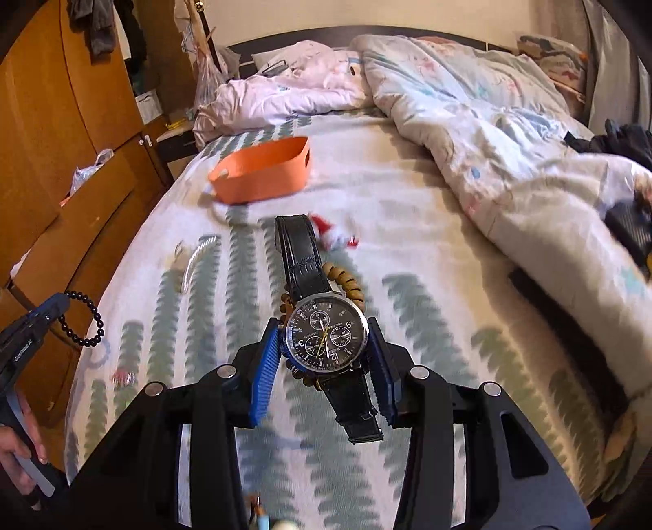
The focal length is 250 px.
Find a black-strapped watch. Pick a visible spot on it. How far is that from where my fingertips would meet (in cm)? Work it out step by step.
Where the fingertips would meet: at (324, 331), depth ≈ 12.9 cm
Black-strapped watch: at (327, 332), depth ≈ 10.8 cm
Ahead = object depth - fingertip depth = 10.8 - 12.9 = -2.1 cm
Right of the fingertips ≈ 0.1 cm
Down from the fingertips ≈ -0.6 cm
Straight-line distance = sqrt(ahead^2 + right^2 + down^2) = sqrt((-2.1)^2 + 0.1^2 + (-0.6)^2) = 2.2 cm
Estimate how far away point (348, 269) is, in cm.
29.4
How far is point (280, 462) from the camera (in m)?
0.168
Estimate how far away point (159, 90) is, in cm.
121.6
